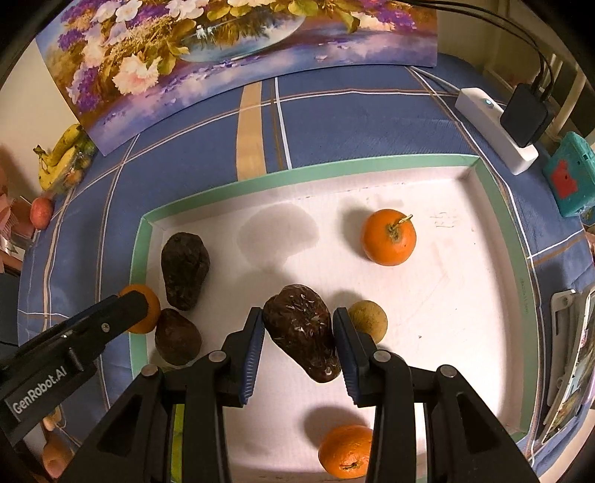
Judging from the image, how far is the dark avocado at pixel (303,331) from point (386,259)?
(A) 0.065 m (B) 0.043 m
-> A
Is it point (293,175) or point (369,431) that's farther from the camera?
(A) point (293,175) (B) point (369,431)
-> A
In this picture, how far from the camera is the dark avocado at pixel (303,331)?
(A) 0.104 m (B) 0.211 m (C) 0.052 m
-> A
